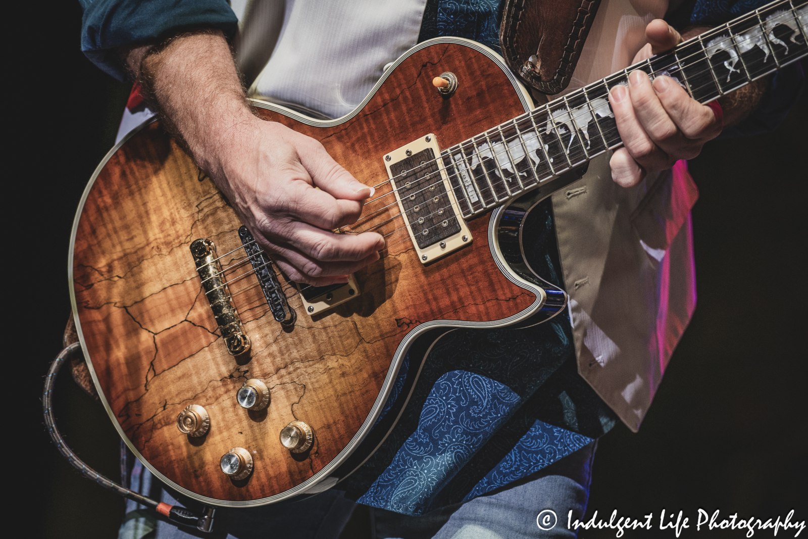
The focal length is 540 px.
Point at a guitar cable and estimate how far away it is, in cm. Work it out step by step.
Pixel: (97, 477)
Edges: (44, 391), (210, 530)
Size in the image = sqrt((210 - 44)^2 + (530 - 391)^2) = 217 px
Actual size: about 20.1 cm
Distance = focal length * actual size / size in the image = 540 * 20.1 / 217 = 50.0 cm
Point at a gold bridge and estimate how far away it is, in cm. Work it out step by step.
Pixel: (219, 296)
Edges: (198, 239), (240, 353)
Size in the image = sqrt((240 - 198)^2 + (353 - 239)^2) = 121 px
Actual size: about 10.4 cm
Distance = focal length * actual size / size in the image = 540 * 10.4 / 121 = 46.4 cm
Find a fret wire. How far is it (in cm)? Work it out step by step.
Pixel: (596, 115)
Edges: (585, 86), (604, 150)
Size in the image = sqrt((604 - 585)^2 + (150 - 86)^2) = 67 px
Actual size: about 4.6 cm
Distance = focal length * actual size / size in the image = 540 * 4.6 / 67 = 37.1 cm
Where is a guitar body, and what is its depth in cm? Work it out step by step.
Pixel: (312, 351)
Edges: (108, 409), (528, 106)
Size in the image = sqrt((528 - 108)^2 + (409 - 106)^2) = 518 px
Actual size: about 43.2 cm
Distance = focal length * actual size / size in the image = 540 * 43.2 / 518 = 45.0 cm
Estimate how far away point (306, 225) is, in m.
0.413
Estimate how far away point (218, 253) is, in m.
0.476
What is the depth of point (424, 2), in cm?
45.3
